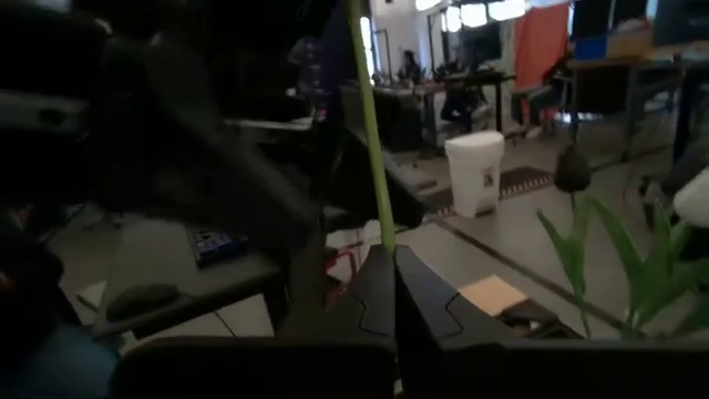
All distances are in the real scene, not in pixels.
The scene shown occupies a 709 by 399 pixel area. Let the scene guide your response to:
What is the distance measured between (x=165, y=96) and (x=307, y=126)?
0.082m

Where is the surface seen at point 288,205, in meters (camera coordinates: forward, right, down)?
(0.094, -0.018, 0.001)

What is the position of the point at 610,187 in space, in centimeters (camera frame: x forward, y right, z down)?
(311.1, 221.5, -11.1)

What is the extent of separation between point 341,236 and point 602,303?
1854 millimetres

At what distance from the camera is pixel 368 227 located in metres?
3.122

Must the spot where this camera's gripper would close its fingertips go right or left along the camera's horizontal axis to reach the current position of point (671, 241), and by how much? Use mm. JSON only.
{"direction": "right", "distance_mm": 241}

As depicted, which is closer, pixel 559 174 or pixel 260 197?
pixel 260 197

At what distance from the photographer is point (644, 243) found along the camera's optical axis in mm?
2277

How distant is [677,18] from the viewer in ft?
9.373

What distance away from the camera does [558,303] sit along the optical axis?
1886 millimetres

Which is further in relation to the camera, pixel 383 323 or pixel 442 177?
pixel 442 177

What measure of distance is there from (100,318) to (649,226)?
305.1 centimetres

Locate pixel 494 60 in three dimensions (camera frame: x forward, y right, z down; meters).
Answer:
(4.632, 1.779, -1.814)

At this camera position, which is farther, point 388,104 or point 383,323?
point 388,104

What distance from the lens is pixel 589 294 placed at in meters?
1.926

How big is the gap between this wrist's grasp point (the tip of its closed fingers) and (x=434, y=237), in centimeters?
273.8

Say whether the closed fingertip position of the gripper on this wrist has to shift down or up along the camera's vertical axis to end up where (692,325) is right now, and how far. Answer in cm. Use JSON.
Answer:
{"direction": "down", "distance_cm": 8.1}

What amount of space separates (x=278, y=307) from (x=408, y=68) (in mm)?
4991

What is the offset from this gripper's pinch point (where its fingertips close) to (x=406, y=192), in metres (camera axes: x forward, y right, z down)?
(0.026, 0.008, -0.022)

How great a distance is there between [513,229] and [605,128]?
260.4 cm

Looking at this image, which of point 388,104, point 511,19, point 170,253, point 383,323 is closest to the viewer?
point 383,323

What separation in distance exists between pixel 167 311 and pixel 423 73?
5.086 m

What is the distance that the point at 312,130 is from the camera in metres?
0.182

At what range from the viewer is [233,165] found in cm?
10.0

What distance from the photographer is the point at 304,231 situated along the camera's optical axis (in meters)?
0.094

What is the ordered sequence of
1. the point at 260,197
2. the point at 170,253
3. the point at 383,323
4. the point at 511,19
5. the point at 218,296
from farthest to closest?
1. the point at 511,19
2. the point at 170,253
3. the point at 218,296
4. the point at 260,197
5. the point at 383,323

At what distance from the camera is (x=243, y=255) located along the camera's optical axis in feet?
2.704
